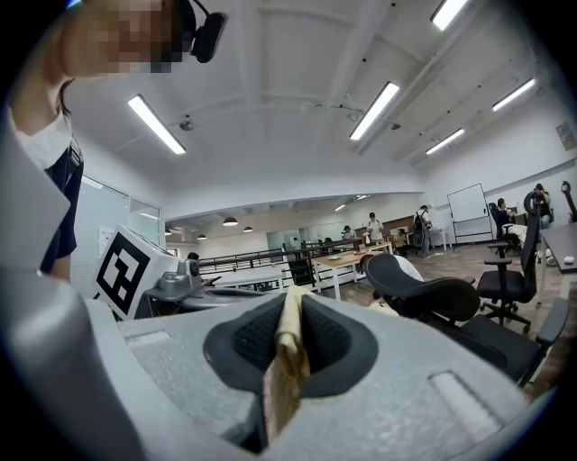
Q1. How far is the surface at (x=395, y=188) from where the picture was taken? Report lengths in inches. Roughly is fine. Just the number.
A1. 152

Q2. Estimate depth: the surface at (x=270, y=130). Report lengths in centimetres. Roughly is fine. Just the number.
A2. 290

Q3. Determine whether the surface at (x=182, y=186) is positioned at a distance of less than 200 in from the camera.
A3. yes

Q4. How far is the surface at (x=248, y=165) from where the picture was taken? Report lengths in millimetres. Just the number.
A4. 3346

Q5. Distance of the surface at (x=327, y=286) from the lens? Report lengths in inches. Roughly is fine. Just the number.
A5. 118

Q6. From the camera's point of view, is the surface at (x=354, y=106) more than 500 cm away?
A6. no

